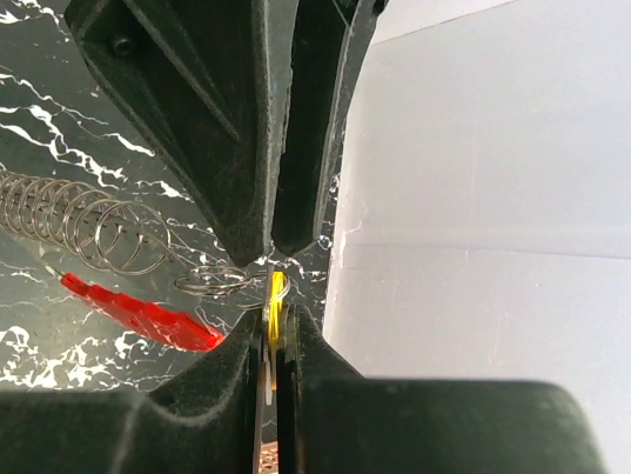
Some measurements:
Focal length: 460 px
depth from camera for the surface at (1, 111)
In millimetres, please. 419
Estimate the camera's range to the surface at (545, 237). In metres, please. 0.680
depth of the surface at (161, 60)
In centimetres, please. 13.6
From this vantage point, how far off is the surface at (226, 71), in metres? 0.126
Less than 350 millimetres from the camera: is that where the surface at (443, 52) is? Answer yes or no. No.
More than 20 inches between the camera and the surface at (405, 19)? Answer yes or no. Yes.
